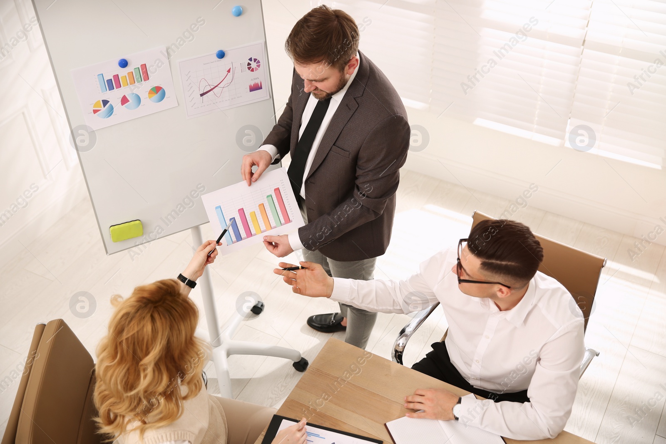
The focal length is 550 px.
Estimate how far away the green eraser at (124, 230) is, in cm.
226.4
